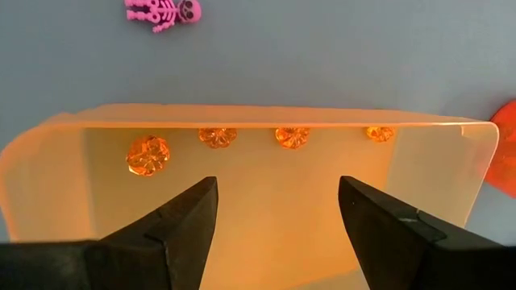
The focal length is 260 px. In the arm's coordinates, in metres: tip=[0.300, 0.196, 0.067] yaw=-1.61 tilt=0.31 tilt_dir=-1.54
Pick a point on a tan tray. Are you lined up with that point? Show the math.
Tan tray: pixel (266, 174)
Where the gripper would land: (239, 138)
Offset right in the picture: about 0.020 m
Offset up in the picture: about -0.030 m
Picture right, in the arm's axes = (cos(yaw), sin(yaw)) = (cos(-1.61), sin(-1.61)) = (-0.039, -0.999)
Picture up, in the arm's axes = (-sin(yaw), cos(yaw)) = (0.999, -0.039)
Move = offset right * picture right + offset up * picture up = 0.020 * (-0.039, -0.999) + (-0.030) * (0.999, -0.039) = (-0.031, -0.019) m
Goal = tip + move = (0.300, 0.196) + (-0.031, -0.019) = (0.269, 0.177) m
Distance to move = sqrt((-0.031)^2 + (-0.019)^2) = 0.036 m
Lined up (within 0.02 m)? 0.036 >= 0.02, so no
